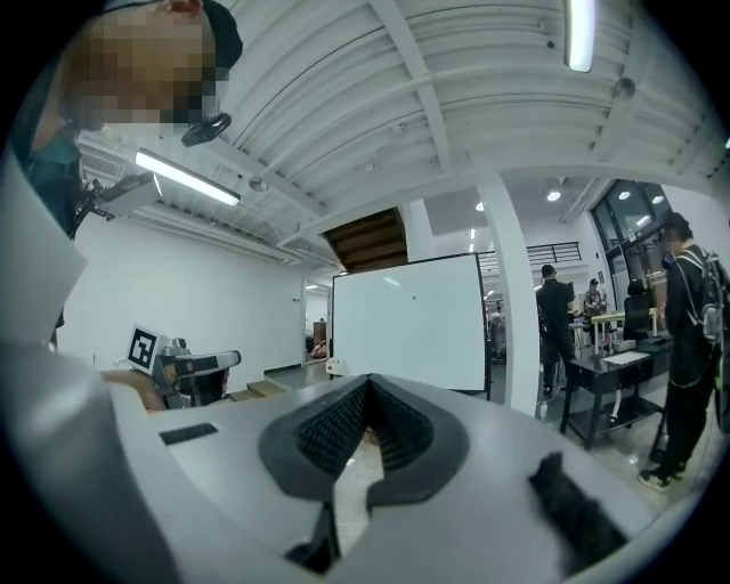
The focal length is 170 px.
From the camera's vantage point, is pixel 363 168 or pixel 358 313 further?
pixel 363 168

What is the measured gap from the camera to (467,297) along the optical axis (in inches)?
38.47

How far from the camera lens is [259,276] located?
283.3 centimetres

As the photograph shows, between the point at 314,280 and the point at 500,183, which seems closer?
the point at 500,183

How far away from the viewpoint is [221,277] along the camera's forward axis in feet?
7.399

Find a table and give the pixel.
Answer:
(616, 376)

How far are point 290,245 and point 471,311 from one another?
9.359 feet

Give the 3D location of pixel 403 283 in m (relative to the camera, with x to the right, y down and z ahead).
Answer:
(0.246, -0.067, 1.195)

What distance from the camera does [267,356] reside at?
9.127 feet

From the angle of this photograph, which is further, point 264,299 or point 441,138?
point 264,299

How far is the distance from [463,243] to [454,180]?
3.084 metres

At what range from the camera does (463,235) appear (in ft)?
12.337

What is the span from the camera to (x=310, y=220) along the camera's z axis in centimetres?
233.7

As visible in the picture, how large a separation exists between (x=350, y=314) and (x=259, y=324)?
90.15 inches

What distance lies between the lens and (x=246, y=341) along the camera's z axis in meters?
2.501

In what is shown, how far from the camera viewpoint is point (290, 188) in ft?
5.604

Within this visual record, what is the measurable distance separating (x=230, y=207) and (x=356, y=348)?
2590 millimetres

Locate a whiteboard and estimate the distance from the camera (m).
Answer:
[411, 326], 1.124 m

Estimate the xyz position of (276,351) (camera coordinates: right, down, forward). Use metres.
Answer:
(-1.739, 1.119, 2.955)
